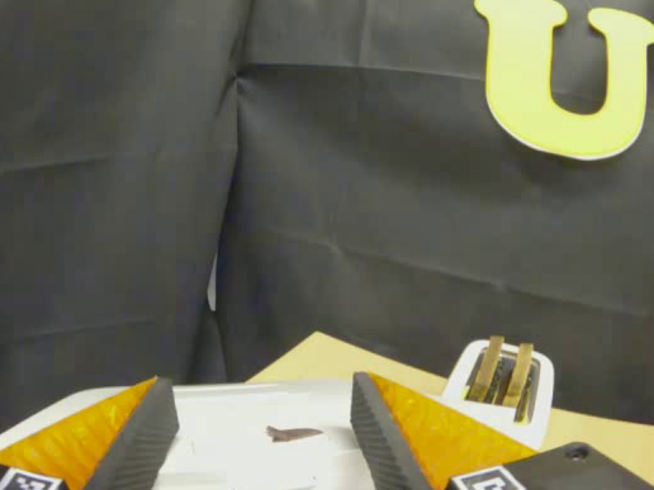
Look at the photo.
**Guess how far pixel (41, 196) is from the lens.**
approximately 47.5cm

**Checking: how far is pixel (534, 76) from my camera right now?**
approximately 52.1cm

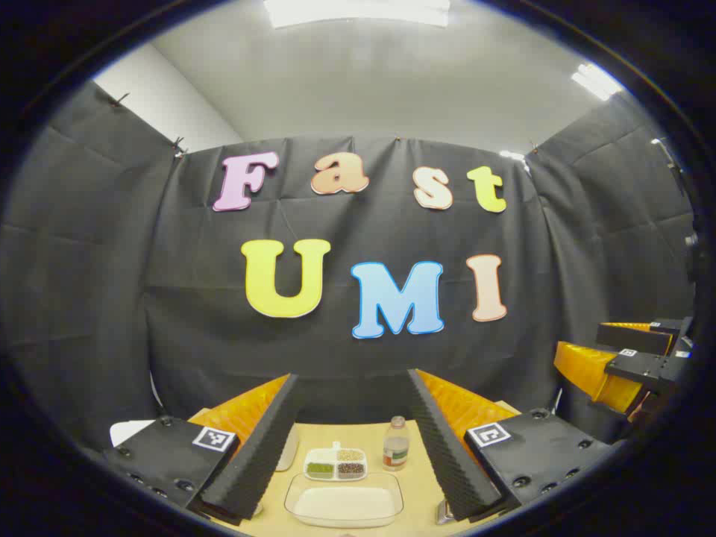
**Guess how far the small bottle at pixel (395, 444) is from the lens.**
approximately 39.9cm

**Checking: how far is pixel (338, 437) from my camera right now?**
approximately 63.0cm

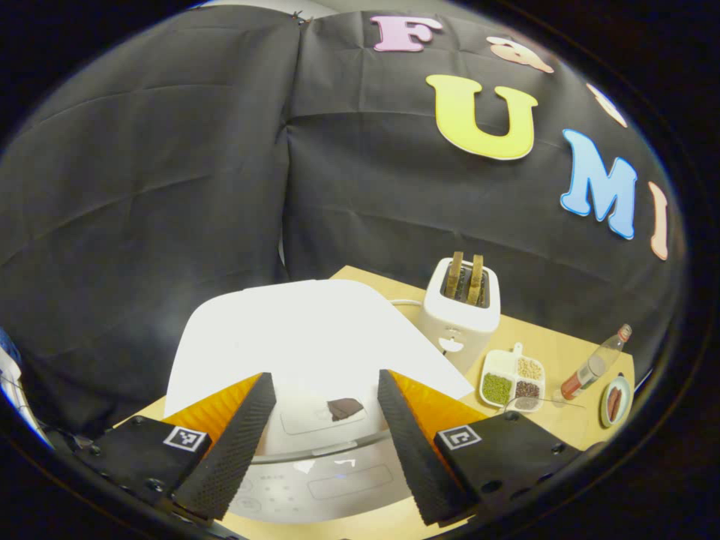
**Guess how far pixel (266, 375) is from the lens.**
approximately 13.4cm

**Checking: how far is pixel (141, 184) from my camera right now?**
approximately 32.2cm

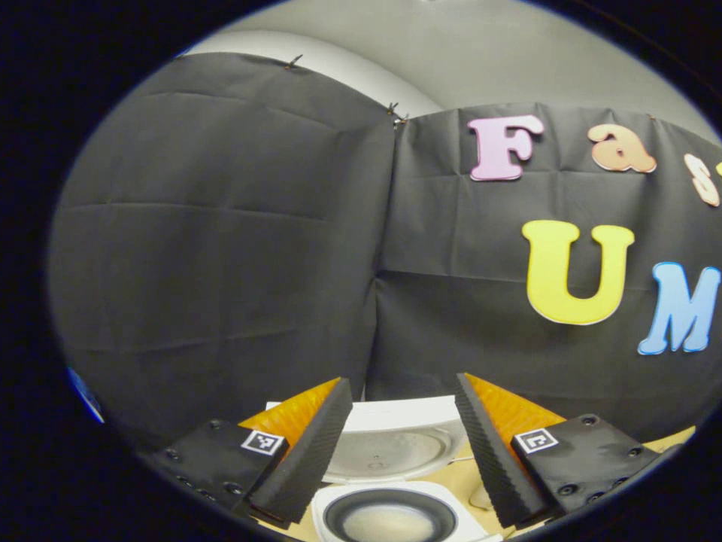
**Guess how far the white rice cooker at pixel (399, 452) is from the lens.**
approximately 22.6cm

**Checking: how far is pixel (241, 286) from my camera right now?**
approximately 63.0cm

